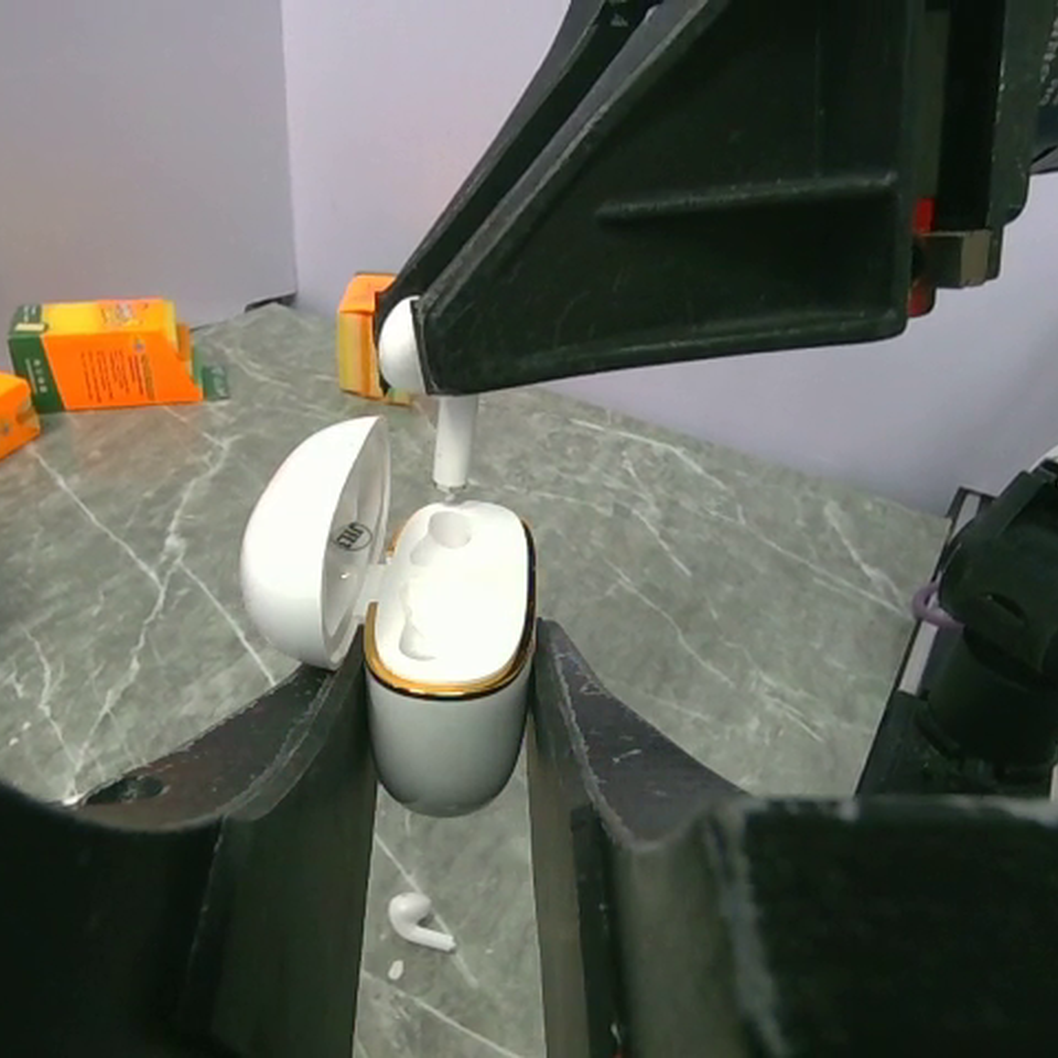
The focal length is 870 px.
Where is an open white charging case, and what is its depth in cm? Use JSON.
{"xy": [446, 662], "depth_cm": 11.0}
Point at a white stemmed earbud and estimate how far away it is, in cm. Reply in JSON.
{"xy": [400, 349], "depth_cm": 13.2}
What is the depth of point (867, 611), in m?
0.552
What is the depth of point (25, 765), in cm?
41.1
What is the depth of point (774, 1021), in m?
0.029
